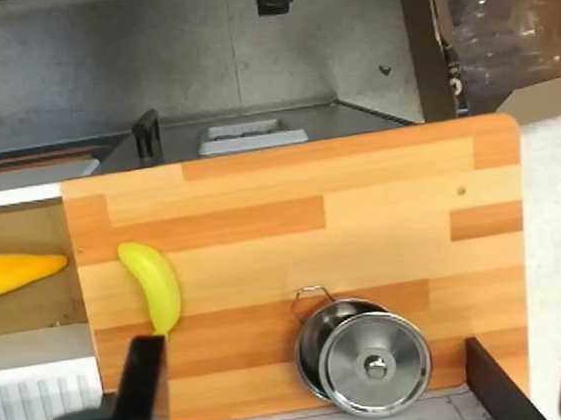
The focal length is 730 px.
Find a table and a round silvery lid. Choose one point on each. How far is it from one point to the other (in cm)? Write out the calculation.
Table: at (255, 189), depth ≈ 63.1 cm
Round silvery lid: at (394, 382), depth ≈ 62.5 cm
Gap across the image ≈ 20.5 cm
Depth gap = 63.1 − 62.5 = 0.6 cm
Distance = √(gap across the image² + depth gap²) = √(20.5² + 0.6²) = 20.5 cm
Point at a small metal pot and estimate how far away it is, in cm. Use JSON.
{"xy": [313, 349], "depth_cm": 64.6}
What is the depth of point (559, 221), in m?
1.210
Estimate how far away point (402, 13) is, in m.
1.150
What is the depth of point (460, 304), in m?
0.661
